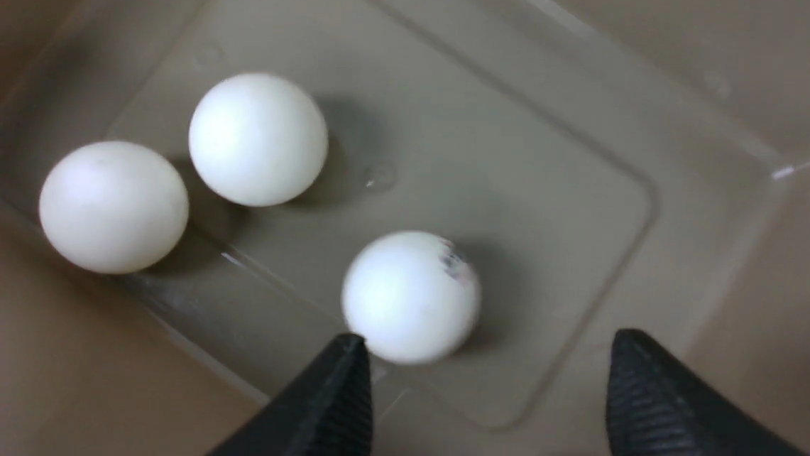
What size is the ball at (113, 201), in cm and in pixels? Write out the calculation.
Actual size ≈ 4.0 cm
Opposite edges: (113, 141), (113, 273)
Apparent size = 273 − 141 = 132 px
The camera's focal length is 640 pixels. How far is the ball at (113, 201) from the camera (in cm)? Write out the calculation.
Depth = focal length × actual size / apparent size = 640 × 4.0 / 132 = 19.4 cm
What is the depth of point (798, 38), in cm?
18.5
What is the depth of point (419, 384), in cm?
22.1
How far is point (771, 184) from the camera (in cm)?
23.3
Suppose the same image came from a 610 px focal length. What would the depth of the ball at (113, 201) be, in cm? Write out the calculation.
Depth = focal length × actual size / apparent size = 610 × 4.0 / 132 = 18.5 cm
